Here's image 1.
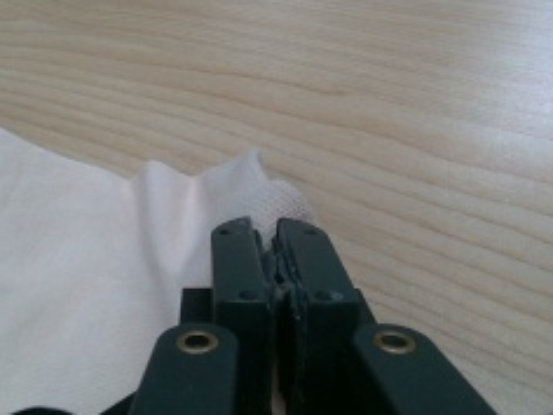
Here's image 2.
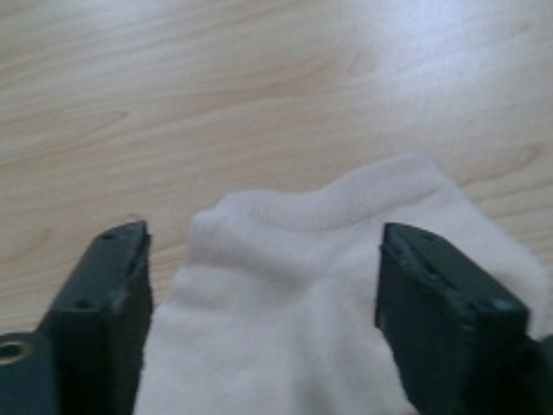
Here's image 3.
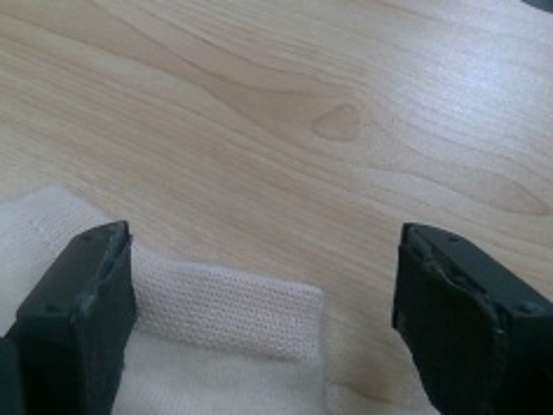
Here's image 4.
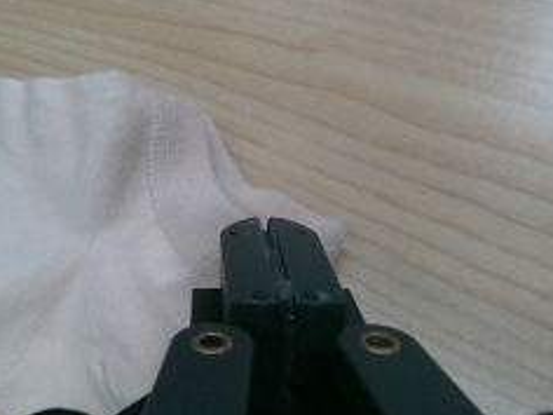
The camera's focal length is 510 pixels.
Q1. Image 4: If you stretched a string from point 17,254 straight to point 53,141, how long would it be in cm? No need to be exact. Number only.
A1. 4

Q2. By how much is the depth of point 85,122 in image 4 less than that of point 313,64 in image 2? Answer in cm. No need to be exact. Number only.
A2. 7

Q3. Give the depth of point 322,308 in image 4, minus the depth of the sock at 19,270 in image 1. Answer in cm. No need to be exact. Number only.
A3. -6

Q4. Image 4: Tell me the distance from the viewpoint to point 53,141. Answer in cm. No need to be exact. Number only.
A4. 14

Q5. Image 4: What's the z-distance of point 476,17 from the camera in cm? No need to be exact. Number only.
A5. 18

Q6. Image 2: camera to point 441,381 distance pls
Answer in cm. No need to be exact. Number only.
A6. 8

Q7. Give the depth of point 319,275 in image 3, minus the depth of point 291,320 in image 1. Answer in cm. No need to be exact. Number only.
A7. 4

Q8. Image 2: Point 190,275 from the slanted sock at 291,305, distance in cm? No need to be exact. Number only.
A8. 4

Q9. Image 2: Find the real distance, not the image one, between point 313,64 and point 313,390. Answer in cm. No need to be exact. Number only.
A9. 13

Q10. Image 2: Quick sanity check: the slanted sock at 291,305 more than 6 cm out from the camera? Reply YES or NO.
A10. YES

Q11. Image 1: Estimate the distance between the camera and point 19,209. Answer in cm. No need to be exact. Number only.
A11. 15

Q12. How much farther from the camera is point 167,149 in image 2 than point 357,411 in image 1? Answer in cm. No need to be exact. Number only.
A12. 14

